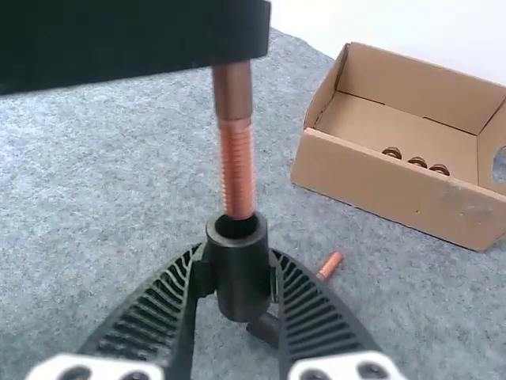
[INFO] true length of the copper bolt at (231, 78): 4.2 centimetres.
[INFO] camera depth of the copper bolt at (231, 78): 9.1 centimetres.
